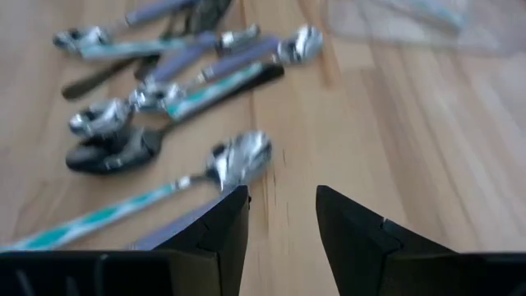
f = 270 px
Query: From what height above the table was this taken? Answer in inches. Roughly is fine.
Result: 8 in.
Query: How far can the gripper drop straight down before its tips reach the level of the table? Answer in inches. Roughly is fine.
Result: 4 in.
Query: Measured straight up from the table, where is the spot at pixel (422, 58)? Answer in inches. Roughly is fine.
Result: 0 in.
